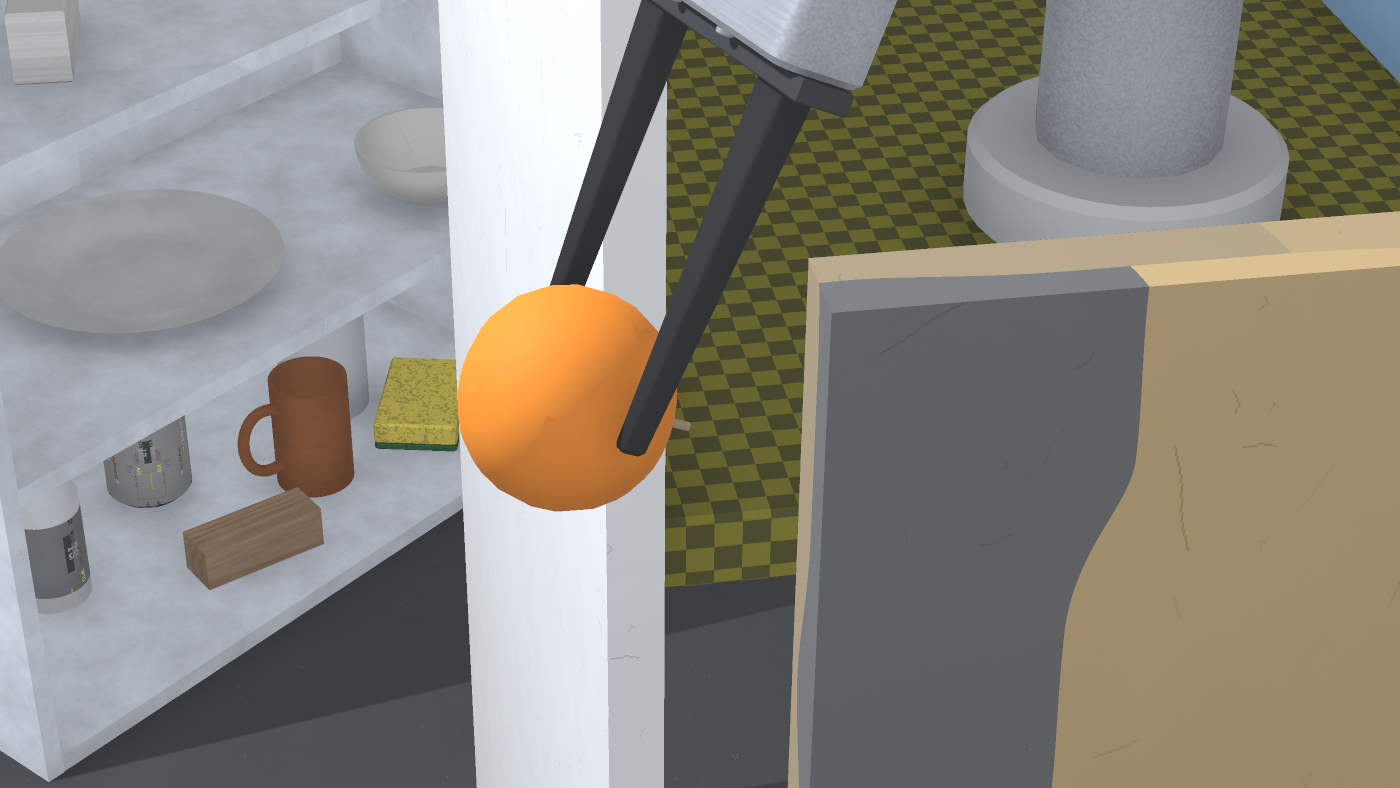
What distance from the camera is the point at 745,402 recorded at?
0.933 metres

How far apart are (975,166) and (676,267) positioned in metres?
0.129

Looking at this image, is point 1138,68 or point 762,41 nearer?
point 762,41

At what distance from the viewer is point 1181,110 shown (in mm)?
993

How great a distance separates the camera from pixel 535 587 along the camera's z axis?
116.5cm

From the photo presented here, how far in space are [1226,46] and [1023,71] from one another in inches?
7.26

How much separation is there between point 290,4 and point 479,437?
1.255 m

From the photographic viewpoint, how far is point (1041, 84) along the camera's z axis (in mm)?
1024

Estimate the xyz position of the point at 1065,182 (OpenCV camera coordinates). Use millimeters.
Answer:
(144, -83, 1004)

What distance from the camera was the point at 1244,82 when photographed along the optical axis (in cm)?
116.0

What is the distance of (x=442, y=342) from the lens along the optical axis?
7.827 feet

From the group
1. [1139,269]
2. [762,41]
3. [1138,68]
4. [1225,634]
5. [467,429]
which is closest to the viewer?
[1139,269]

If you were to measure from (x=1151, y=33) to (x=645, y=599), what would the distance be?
300 mm

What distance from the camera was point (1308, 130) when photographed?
44.11 inches

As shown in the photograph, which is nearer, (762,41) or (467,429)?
(762,41)

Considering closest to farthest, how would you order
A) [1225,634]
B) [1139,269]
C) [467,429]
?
[1139,269]
[1225,634]
[467,429]

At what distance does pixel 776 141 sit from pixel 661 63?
7.6 cm

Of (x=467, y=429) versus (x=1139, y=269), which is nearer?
(x=1139, y=269)

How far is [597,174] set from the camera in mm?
696

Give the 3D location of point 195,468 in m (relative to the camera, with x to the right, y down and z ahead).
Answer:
(-0.438, 0.065, 2.209)

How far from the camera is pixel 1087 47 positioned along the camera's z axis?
3.239 ft

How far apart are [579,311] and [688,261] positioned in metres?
0.037

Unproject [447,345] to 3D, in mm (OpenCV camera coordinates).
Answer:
(-236, -45, 2381)
